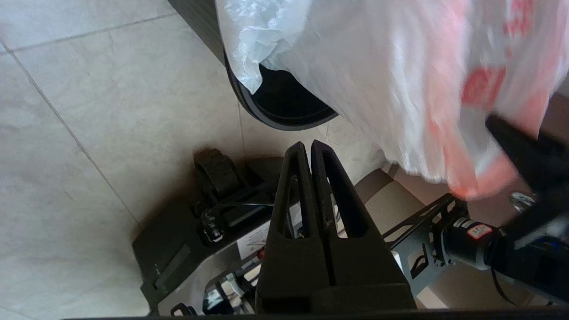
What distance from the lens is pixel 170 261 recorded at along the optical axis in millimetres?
529

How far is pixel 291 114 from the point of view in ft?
1.22

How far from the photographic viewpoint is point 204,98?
0.58 m

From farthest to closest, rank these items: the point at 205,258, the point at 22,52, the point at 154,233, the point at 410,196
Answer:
the point at 410,196
the point at 154,233
the point at 205,258
the point at 22,52

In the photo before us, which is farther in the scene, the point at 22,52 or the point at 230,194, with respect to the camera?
the point at 230,194

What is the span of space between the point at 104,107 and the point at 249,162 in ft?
1.16

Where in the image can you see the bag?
(378, 89)

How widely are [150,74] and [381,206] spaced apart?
116.5 cm

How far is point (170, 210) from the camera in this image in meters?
0.63

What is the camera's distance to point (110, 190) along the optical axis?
591 mm

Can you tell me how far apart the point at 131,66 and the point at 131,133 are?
0.13 metres

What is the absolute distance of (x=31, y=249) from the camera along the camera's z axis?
572 millimetres

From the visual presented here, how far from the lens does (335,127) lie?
0.96 meters

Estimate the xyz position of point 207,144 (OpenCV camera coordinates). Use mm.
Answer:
(-176, -47, 666)

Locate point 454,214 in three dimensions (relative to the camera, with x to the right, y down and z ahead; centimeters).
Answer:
(34.2, 10.0, 57.3)

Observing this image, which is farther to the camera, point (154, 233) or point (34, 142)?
point (154, 233)

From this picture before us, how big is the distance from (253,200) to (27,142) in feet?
1.21

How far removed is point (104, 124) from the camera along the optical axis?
1.633 feet

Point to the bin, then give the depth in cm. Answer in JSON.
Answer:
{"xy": [284, 113], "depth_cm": 36.5}
